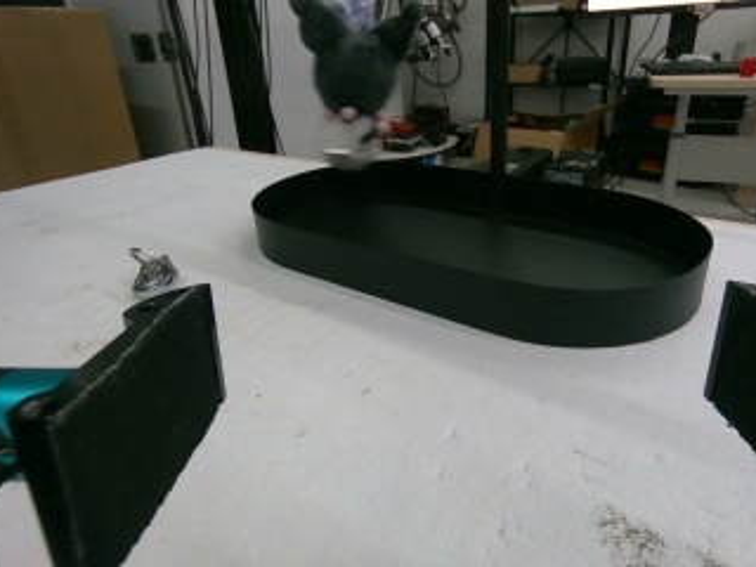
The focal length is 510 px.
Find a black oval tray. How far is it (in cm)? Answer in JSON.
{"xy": [487, 253], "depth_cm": 32.3}
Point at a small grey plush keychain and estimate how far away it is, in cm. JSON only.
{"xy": [357, 74], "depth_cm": 34.5}
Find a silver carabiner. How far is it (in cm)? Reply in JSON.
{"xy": [152, 272], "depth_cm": 31.0}
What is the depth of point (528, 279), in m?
0.290
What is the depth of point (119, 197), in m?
0.486
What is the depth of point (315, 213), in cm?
40.3
